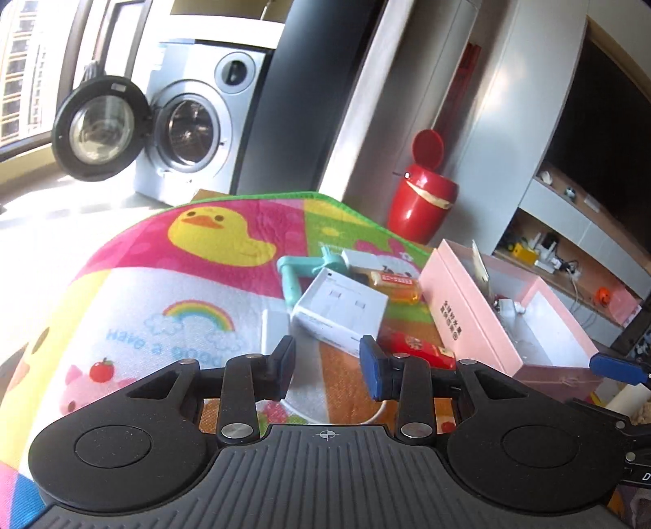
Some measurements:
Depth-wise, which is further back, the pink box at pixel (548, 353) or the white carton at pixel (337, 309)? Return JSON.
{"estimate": "pink box"}
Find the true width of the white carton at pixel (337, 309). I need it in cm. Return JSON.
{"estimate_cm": 6.8}
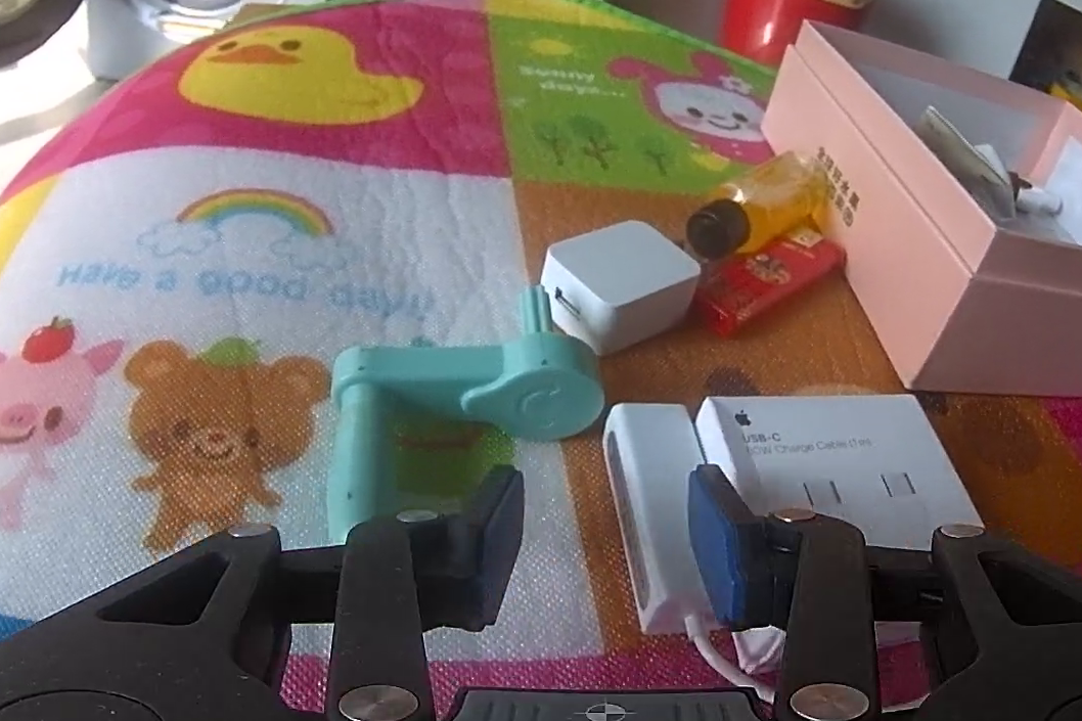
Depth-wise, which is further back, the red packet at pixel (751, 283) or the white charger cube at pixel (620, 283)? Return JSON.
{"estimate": "red packet"}
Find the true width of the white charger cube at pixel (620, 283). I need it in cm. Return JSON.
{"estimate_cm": 5.1}
